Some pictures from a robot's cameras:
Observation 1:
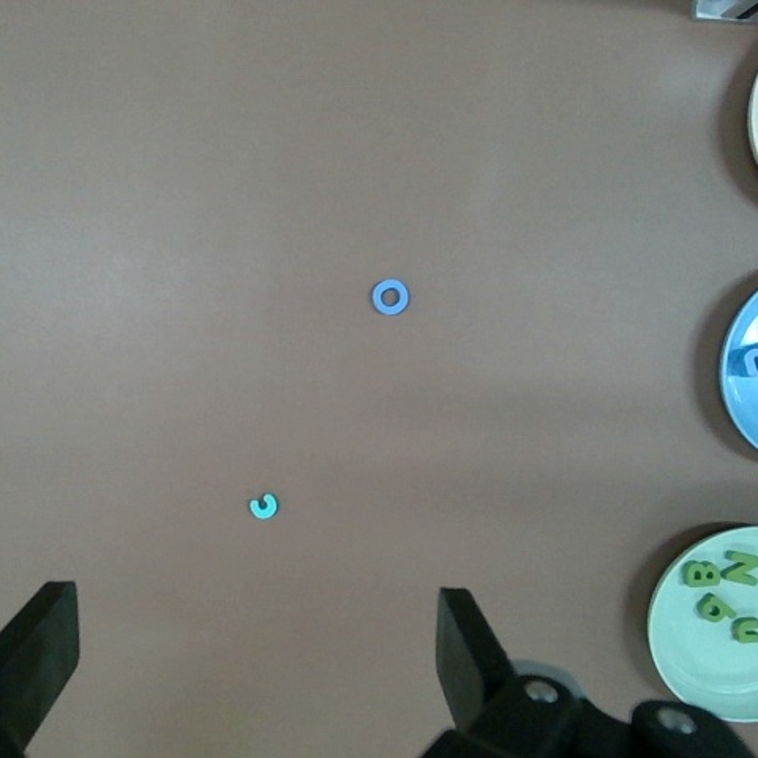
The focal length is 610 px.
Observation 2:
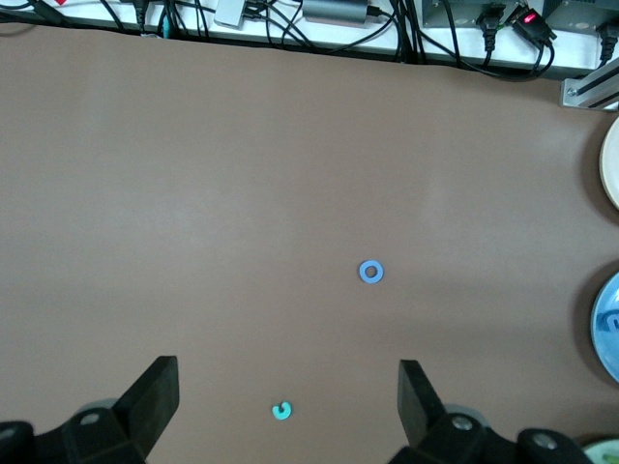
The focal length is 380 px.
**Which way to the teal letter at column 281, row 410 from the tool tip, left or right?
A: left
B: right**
A

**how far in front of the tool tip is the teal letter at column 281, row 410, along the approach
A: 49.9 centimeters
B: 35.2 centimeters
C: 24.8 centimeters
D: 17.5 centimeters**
B

